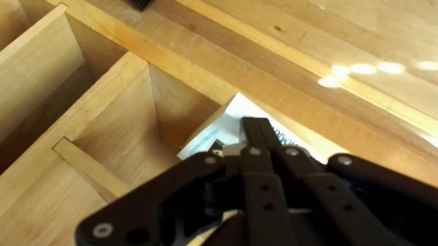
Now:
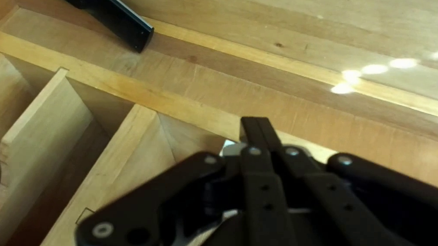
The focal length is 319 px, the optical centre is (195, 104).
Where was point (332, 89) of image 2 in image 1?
[319, 81]
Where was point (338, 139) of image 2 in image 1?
[315, 129]
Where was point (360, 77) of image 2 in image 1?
[348, 74]
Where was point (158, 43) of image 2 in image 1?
[161, 4]
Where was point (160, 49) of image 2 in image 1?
[162, 11]
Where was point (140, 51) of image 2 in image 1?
[142, 10]
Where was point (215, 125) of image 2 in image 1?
[201, 85]
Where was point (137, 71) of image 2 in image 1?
[136, 29]
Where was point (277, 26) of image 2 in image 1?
[280, 9]
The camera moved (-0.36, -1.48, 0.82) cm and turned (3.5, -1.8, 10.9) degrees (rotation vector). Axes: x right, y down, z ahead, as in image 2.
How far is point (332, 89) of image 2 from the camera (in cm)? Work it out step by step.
In image 1: (319, 81)
Lens distortion: small
Corrected for the turn = (319, 81) rotated by (-3.5, 1.8, -10.9) degrees = (325, 76)
Parallax in y = 76 - 89 = -13 px
Pixels from centre = 76 - 104 = -28 px
Depth = (focal length * move down - pixels from centre * move ahead) / parallax = (319 * (-1.48) - (-28) * 0.82) / (-13) = (-472.12 - (-22.96)) / (-13) = -449.16 / (-13) = 34.6 cm
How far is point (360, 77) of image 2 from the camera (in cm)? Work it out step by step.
In image 1: (348, 74)
Lens distortion: small
Corrected for the turn = (348, 74) rotated by (-3.5, 1.8, -10.9) degrees = (353, 64)
Parallax in y = 64 - 77 = -13 px
Pixels from centre = 64 - 104 = -40 px
Depth = (focal length * move down - pixels from centre * move ahead) / parallax = (319 * (-1.48) - (-40) * 0.82) / (-13) = (-472.12 - (-32.8)) / (-13) = -439.32 / (-13) = 33.8 cm
